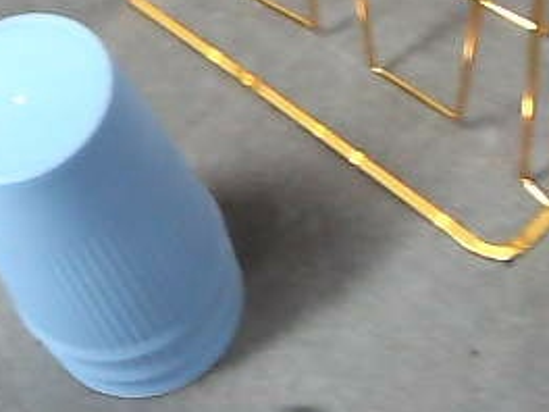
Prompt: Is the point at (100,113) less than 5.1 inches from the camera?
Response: No

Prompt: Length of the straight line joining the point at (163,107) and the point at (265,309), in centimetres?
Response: 11.2 centimetres

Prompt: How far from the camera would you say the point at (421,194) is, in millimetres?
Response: 390 millimetres

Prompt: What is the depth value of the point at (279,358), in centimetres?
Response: 36.2 centimetres

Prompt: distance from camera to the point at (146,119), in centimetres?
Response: 27.0 centimetres

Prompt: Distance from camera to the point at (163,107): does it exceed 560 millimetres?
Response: No

